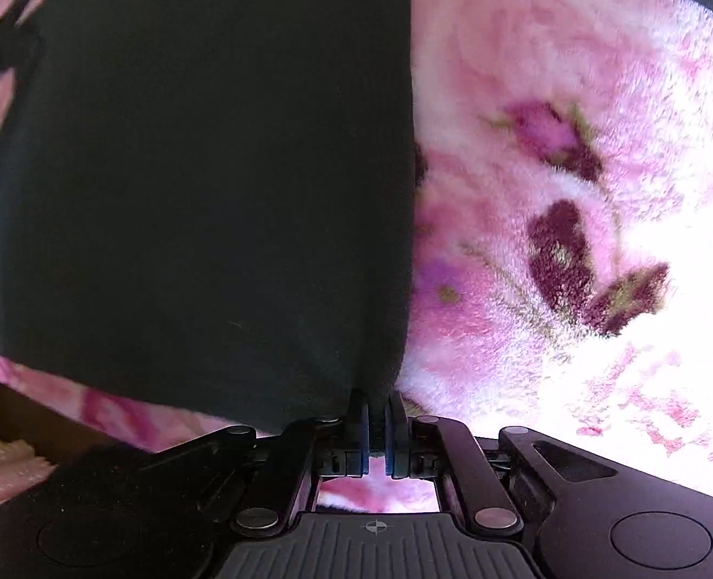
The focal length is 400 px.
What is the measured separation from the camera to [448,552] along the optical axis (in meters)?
0.050

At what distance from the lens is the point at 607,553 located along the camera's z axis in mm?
42

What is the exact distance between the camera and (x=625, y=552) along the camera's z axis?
0.041m

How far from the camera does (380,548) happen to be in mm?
52

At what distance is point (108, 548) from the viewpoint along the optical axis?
0.043 metres

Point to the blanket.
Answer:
(566, 199)

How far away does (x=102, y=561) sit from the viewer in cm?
4.0

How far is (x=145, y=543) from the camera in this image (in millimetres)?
46

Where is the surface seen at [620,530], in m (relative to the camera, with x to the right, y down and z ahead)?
(0.042, 0.038, 0.046)

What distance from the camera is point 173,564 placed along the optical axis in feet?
0.143
